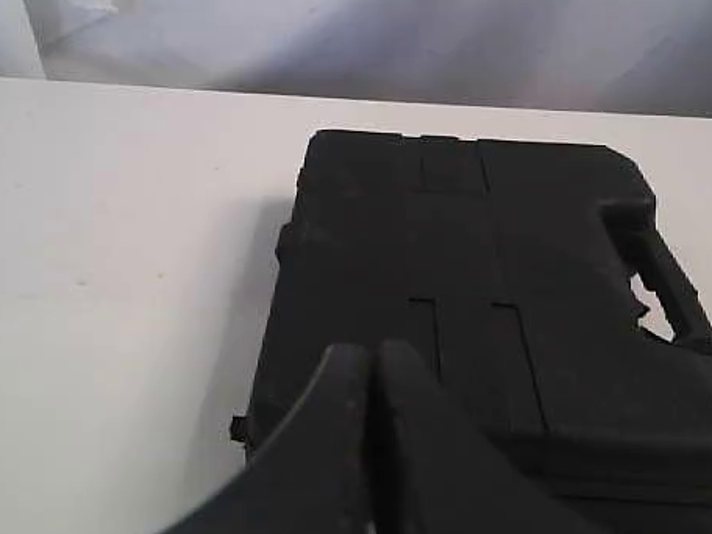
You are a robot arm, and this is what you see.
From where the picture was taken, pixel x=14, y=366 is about 38.7 cm away.
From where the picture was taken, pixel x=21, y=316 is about 41.8 cm away.
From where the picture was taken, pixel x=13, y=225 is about 48.9 cm away.
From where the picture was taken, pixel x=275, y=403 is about 29.1 cm away.
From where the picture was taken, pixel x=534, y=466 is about 29.0 cm away.
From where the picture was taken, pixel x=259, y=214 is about 51.3 cm away.
